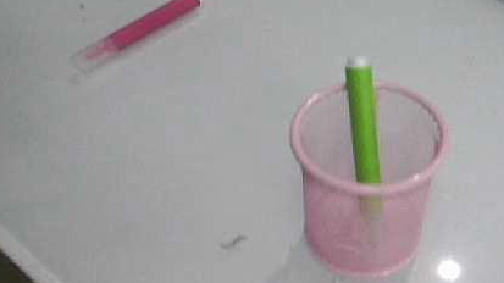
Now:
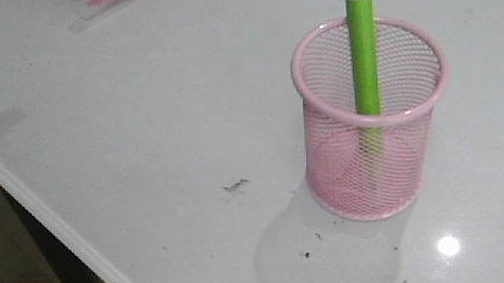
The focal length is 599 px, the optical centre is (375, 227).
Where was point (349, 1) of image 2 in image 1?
[349, 70]
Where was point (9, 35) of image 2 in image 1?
[10, 86]
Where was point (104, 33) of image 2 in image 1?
[105, 84]
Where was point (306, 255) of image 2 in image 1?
out of view
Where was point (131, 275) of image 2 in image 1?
out of view
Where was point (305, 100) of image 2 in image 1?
[305, 169]
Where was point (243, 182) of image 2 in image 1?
[240, 239]
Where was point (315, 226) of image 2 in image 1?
out of view
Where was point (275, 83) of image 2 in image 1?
[275, 135]
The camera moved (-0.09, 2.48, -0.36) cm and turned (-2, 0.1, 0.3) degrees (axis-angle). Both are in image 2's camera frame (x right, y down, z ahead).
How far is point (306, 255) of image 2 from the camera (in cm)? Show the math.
Match in image 1: out of view, so can't triangulate
Depth by eye ≈ 39.0 cm
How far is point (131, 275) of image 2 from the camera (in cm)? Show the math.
Match in image 1: out of view, so can't triangulate
Depth by eye ≈ 37.7 cm
